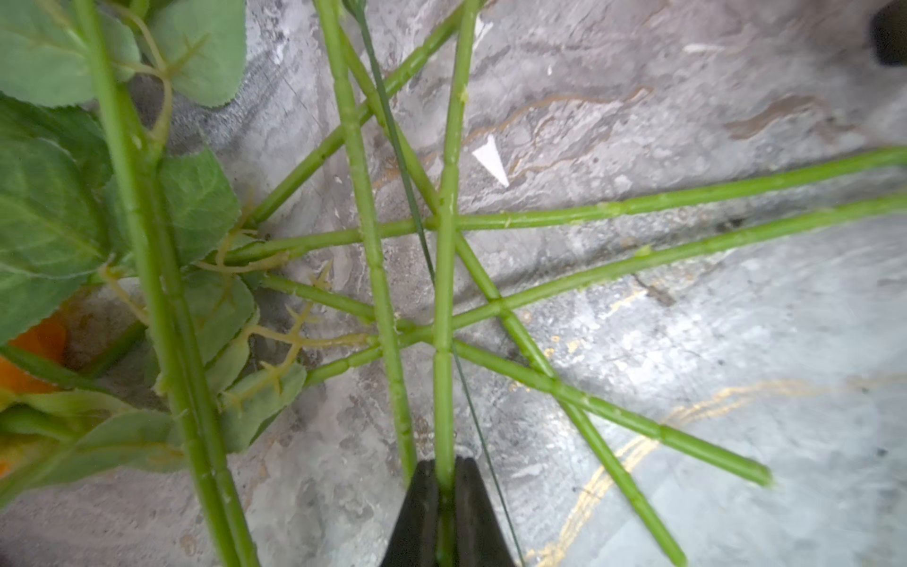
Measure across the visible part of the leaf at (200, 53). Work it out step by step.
True span ~ 3.0 cm
Endpoints: (161, 53), (245, 53)
Span in the image = 245 - 161 = 84 px
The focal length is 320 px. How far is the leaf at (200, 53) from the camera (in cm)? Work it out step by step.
Depth = focal length * true span / span in the image = 320 * 3.0 / 84 = 11.4 cm
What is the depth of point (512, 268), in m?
0.119
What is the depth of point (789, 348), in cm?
11.0
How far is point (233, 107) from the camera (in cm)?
12.9
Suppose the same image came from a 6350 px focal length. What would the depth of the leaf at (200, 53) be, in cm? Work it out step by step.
Depth = focal length * true span / span in the image = 6350 * 3.0 / 84 = 226.8 cm
